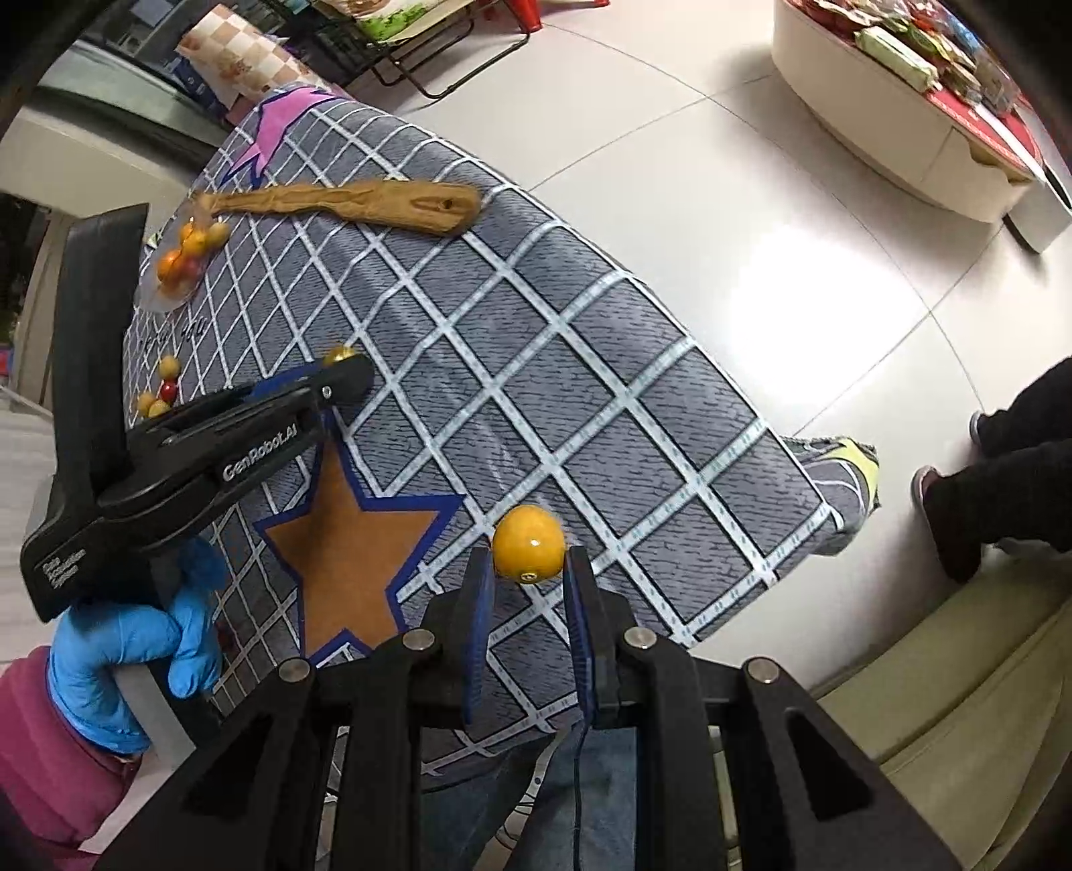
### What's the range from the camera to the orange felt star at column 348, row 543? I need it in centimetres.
20.1

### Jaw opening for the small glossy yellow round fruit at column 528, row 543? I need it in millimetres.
22

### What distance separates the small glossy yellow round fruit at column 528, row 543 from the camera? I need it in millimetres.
117

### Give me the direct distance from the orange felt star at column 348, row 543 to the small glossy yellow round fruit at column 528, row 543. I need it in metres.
0.129

